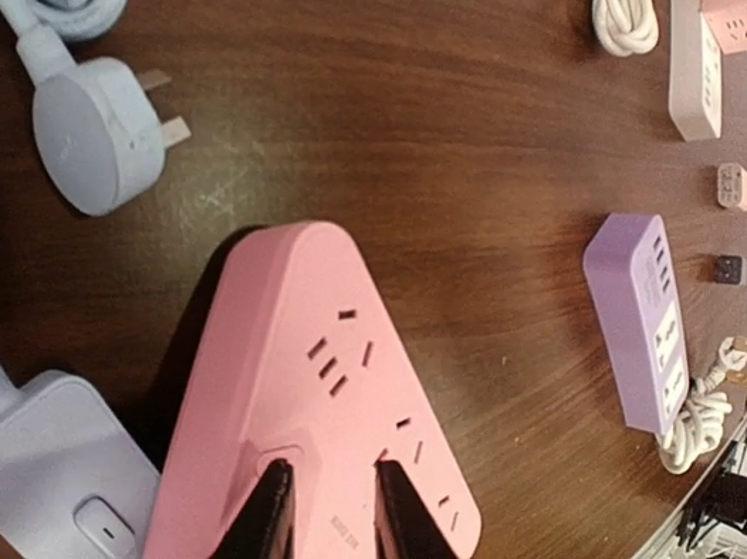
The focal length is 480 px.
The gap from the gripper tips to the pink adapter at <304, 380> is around 3 centimeters.
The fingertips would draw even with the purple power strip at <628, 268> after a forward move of 12 centimeters.
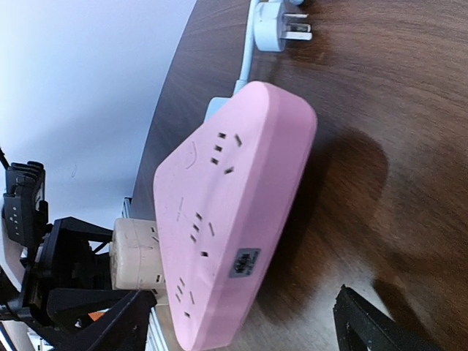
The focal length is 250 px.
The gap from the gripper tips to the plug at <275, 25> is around 16 centimeters.
